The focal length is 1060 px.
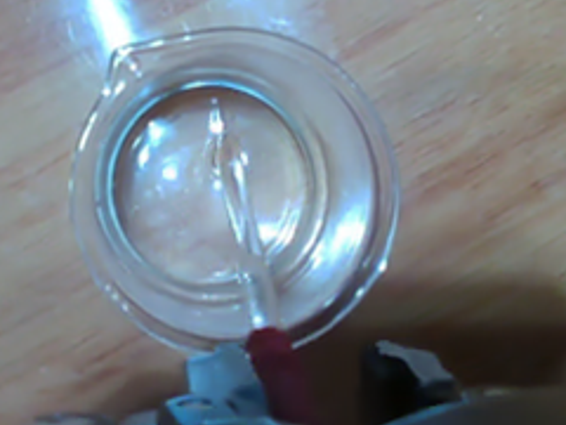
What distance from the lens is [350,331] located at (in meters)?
0.328

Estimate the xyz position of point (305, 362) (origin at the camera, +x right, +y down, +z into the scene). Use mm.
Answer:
(6, 45, 327)

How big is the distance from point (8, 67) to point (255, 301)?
0.103 meters

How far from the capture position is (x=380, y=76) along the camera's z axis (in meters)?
0.325

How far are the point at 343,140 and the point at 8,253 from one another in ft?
0.350

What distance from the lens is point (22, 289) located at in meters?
0.319

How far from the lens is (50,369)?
32.1 centimetres

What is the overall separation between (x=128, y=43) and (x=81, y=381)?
0.339ft

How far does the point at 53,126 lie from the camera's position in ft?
1.039

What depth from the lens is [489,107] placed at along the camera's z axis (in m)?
0.328

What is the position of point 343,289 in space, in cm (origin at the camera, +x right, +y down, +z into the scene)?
(1.7, 2.3, 32.7)

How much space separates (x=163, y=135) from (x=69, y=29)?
44 mm

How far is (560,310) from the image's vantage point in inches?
13.12

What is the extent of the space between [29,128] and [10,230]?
0.031m

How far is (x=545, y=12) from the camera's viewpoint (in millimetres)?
328

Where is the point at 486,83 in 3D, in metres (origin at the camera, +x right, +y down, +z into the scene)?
(0.060, -0.038, 0.328)

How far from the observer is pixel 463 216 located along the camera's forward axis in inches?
12.97

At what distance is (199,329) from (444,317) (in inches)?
2.86
